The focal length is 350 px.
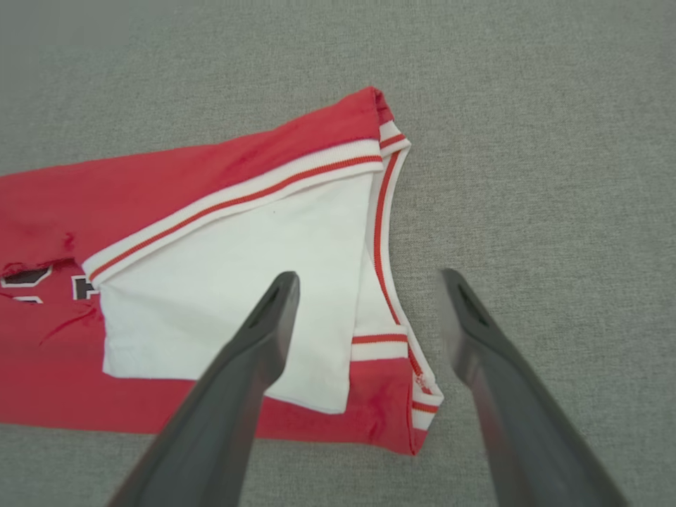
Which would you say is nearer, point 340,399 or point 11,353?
point 340,399

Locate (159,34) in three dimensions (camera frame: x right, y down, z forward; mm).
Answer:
(-140, -172, 273)

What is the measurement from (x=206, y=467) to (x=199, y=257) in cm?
13.7

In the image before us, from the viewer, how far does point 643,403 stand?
14.8 centimetres

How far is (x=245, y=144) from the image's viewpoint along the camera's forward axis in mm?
198

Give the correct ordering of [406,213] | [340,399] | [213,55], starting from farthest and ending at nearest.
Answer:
[213,55]
[406,213]
[340,399]

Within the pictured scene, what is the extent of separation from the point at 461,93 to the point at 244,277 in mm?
169

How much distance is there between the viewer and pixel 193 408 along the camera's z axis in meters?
0.06

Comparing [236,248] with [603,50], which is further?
[603,50]

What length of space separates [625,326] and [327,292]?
14.5 centimetres

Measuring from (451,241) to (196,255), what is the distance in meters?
0.13

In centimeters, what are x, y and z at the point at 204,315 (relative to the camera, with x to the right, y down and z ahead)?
(-6.4, 3.0, 17.0)

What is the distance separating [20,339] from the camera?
0.20 m

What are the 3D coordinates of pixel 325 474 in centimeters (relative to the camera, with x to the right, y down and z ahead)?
(-0.6, 10.5, 16.4)

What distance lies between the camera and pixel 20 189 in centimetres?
22.5

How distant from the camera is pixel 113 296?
7.05 inches

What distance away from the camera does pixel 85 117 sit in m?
0.25

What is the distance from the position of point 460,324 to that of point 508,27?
0.24 meters

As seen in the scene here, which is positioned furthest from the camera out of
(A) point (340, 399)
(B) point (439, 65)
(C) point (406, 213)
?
(B) point (439, 65)

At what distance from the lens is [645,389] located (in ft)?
0.49

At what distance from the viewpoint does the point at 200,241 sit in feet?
0.60

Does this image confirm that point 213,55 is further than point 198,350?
Yes

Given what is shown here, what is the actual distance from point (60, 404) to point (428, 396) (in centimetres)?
19.6
